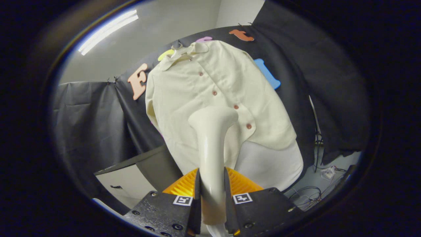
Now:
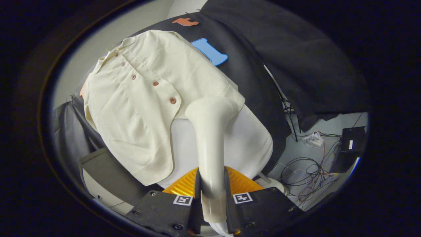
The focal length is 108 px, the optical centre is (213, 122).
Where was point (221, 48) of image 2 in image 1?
[275, 72]
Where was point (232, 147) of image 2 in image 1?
[277, 169]
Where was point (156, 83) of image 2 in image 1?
[237, 106]
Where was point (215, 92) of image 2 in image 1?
[280, 126]
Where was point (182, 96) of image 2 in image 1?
[256, 125]
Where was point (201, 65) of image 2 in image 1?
[273, 100]
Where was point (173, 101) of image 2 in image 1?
[249, 127]
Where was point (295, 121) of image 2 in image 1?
[320, 154]
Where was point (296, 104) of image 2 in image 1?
[327, 139]
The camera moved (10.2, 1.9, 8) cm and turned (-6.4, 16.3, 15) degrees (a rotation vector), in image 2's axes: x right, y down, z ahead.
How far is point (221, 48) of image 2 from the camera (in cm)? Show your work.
Match in image 1: (275, 72)
Lens distortion: too large to triangulate
Estimated depth ≈ 57.9 cm
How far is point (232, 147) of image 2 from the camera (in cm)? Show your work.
Match in image 1: (277, 169)
Lens distortion: too large to triangulate
Estimated depth ≈ 23.8 cm
